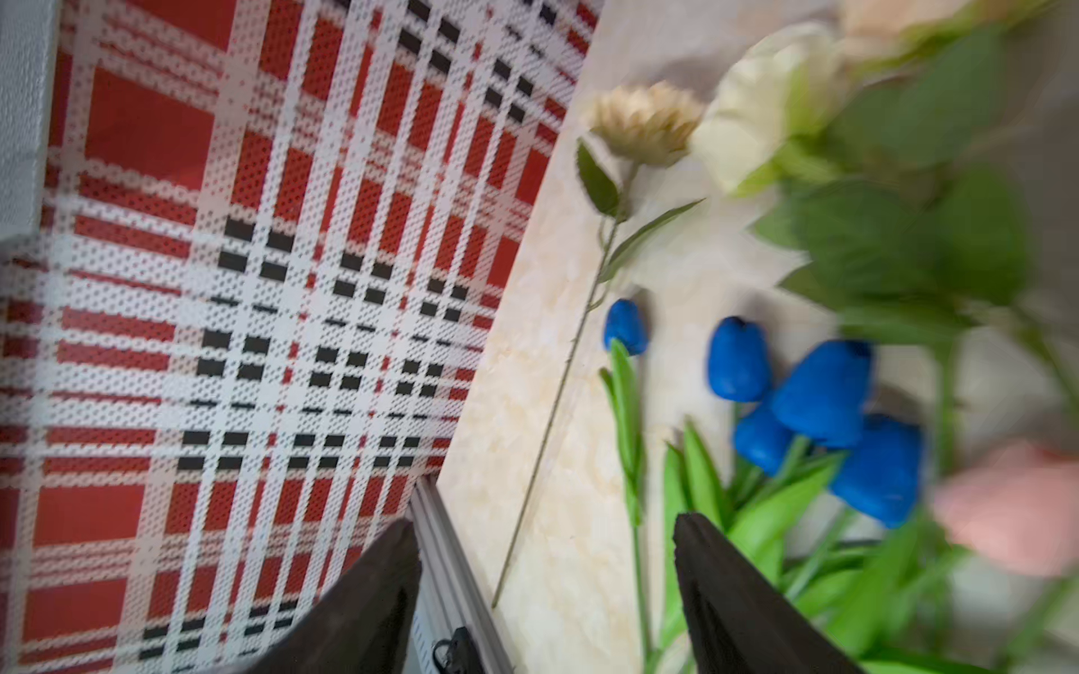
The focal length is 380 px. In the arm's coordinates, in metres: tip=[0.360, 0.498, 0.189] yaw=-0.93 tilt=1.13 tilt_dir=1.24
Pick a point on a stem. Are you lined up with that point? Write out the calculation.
Stem: at (807, 572)
Where the gripper would land if lowered vertically: (772, 525)
Offset right in the image: about 0.004 m
Offset up in the image: about -0.019 m
Image right, in the arm's axes = (cos(yaw), sin(yaw)) = (cos(-0.93), sin(-0.93)) = (0.598, -0.802)
Image up, in the arm's axes = (-sin(yaw), cos(yaw)) = (0.802, 0.598)
Move = offset right * image right + offset up * image up = 0.004 * (0.598, -0.802) + (-0.019) * (0.802, 0.598) = (-0.013, -0.015) m
Target = tip + move = (0.360, 0.498) + (-0.013, -0.015) = (0.347, 0.483) m
Length of the move = sqrt((-0.013)^2 + (-0.015)^2) = 0.01985 m
Lined up (within 0.02 m)? 0.01985 < 0.02, so yes
